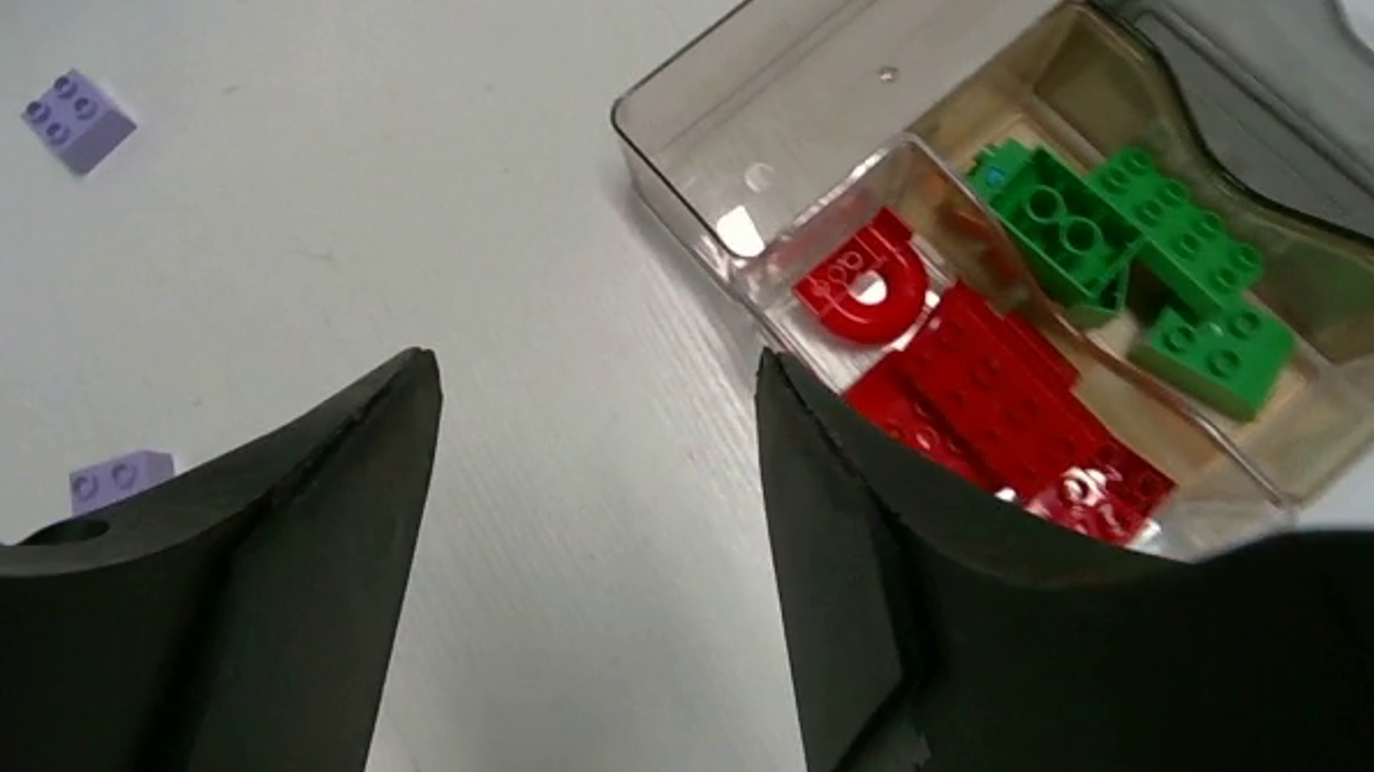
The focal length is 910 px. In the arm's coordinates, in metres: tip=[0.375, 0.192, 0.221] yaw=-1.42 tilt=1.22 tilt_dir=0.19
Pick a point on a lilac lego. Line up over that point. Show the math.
Lilac lego: at (75, 119)
Spot straight below the gripper: (665, 493)
Offset right in the picture ≈ -0.261 m
Offset up in the picture ≈ 0.158 m
Picture right, in the arm's axes = (cos(yaw), sin(yaw)) = (cos(-1.42), sin(-1.42)) = (0.150, -0.989)
Picture up, in the arm's axes = (-sin(yaw), cos(yaw)) = (0.989, 0.150)
Move = offset right * picture right + offset up * picture up = -0.261 * (0.150, -0.989) + 0.158 * (0.989, 0.150) = (0.117, 0.282) m
Target = tip + move = (0.375, 0.192) + (0.117, 0.282) = (0.492, 0.474) m
Distance to move = sqrt(0.117^2 + 0.282^2) = 0.305 m
Lined up to begin with (within 0.02 m)? 0.305 >= 0.02, so no
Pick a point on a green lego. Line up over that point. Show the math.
Green lego: at (1227, 361)
Spot straight below the gripper: (665, 493)
Offset right in the picture ≈ 0.197 m
Offset up in the picture ≈ 0.042 m
Picture right, in the arm's axes = (cos(yaw), sin(yaw)) = (cos(-1.42), sin(-1.42)) = (0.150, -0.989)
Picture up, in the arm's axes = (-sin(yaw), cos(yaw)) = (0.989, 0.150)
Move = offset right * picture right + offset up * picture up = 0.197 * (0.150, -0.989) + 0.042 * (0.989, 0.150) = (0.071, -0.189) m
Target = tip + move = (0.375, 0.192) + (0.071, -0.189) = (0.446, 0.003) m
Distance to move = sqrt(0.071^2 + (-0.189)^2) = 0.202 m
Lined up to begin with (within 0.02 m)? 0.202 >= 0.02, so no
